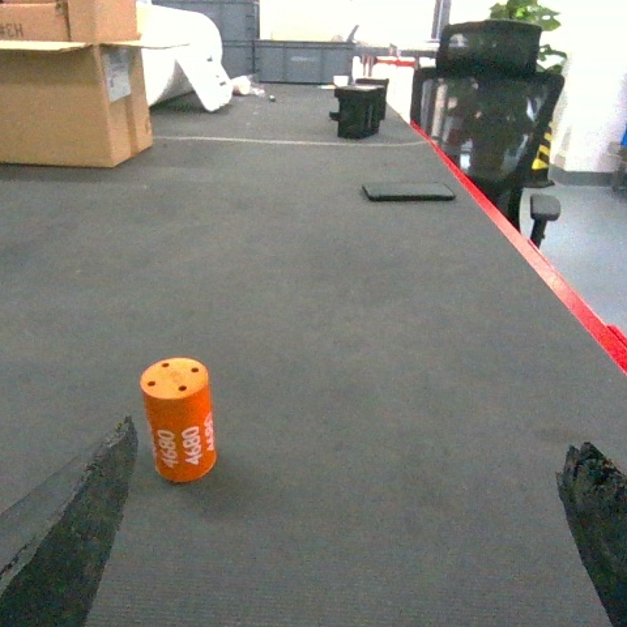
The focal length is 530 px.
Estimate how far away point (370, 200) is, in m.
0.992
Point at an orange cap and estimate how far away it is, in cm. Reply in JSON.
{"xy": [178, 421], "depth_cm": 34.5}
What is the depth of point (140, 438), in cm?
41.0
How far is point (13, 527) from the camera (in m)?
0.072
